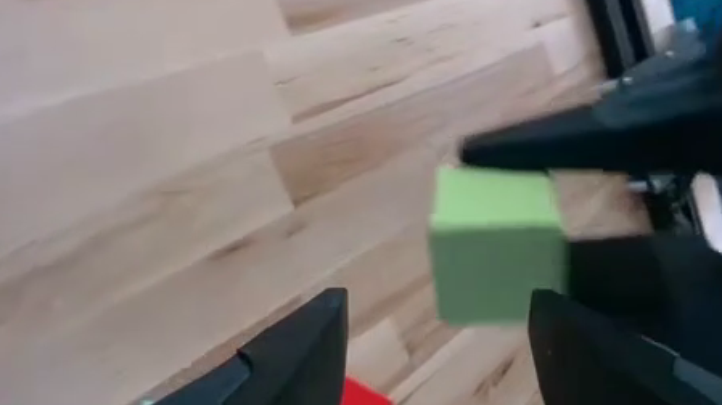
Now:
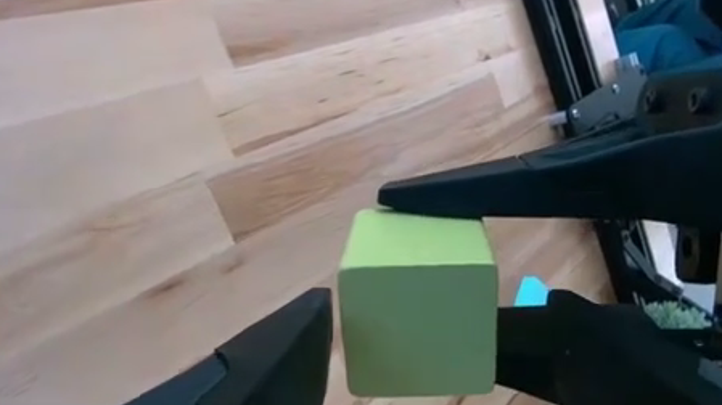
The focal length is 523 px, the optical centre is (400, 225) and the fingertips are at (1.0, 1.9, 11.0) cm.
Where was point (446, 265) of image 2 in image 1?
[517, 228]
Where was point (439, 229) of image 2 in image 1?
[514, 188]
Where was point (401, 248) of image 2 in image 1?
[480, 206]
